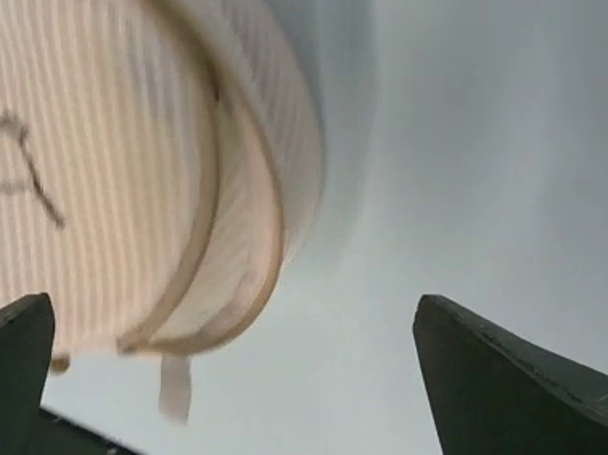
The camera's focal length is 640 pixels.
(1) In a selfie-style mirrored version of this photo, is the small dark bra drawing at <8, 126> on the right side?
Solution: Yes
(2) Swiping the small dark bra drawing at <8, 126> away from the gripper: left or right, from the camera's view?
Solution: Left
